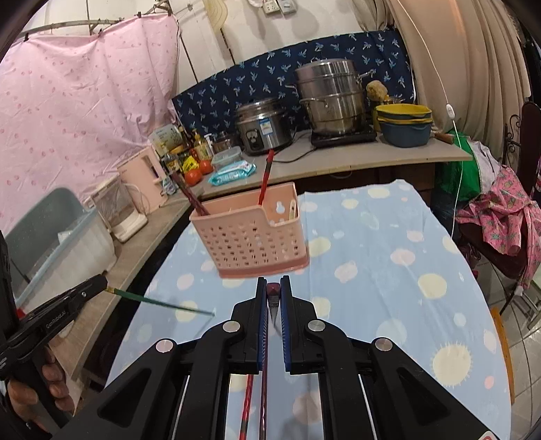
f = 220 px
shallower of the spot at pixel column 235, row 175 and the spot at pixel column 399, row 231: spot at pixel column 399, row 231
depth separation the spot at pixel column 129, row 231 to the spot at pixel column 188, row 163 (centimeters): 45.2
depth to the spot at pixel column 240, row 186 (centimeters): 78.6
